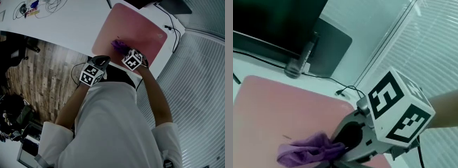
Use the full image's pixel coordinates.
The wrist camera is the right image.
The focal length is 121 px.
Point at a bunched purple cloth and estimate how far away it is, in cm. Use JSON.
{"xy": [310, 150], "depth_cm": 19.7}
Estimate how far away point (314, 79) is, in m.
0.580
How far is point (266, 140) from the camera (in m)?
0.219
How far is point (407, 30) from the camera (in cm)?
58.0
